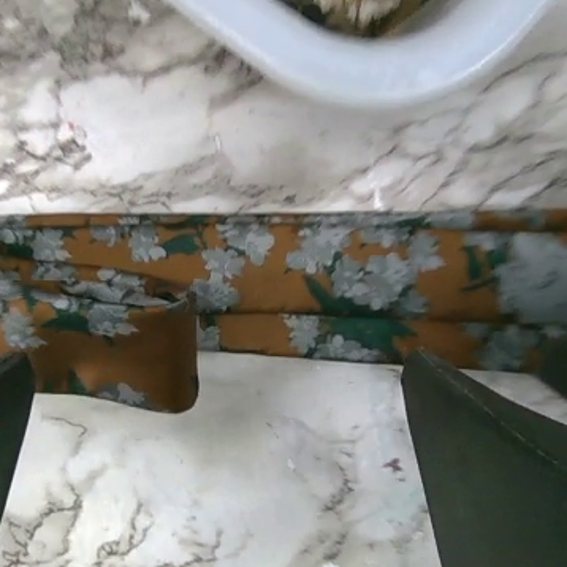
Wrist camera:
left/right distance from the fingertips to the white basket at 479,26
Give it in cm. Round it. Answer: right by 5
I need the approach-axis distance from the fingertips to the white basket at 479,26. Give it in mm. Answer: 39
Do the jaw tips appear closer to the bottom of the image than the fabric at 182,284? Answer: yes
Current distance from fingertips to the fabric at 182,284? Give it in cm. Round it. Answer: 8
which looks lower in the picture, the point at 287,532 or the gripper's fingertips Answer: the point at 287,532
